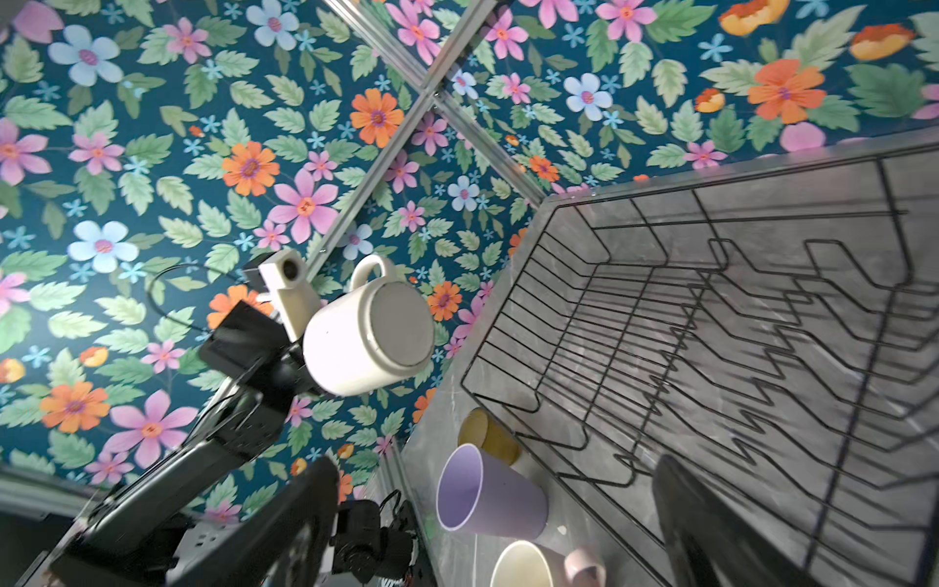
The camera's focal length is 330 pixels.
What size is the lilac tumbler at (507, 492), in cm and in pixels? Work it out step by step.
Physical span ≈ 14.3 cm
Edge pixels: (438, 485), (545, 497)
Apparent span = √((545 − 438)² + (497 − 485)²) = 108 px
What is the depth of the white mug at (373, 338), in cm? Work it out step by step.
Physical span ≈ 8.9 cm
Edge pixels: (331, 302), (414, 374)
Apparent span = √((414 − 331)² + (374 − 302)²) = 110 px
Depth = focal length × physical span ÷ apparent span = 330 × 8.9 ÷ 110 = 26.7 cm
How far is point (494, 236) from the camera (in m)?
0.923
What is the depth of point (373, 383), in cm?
26.4
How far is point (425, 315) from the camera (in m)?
0.297
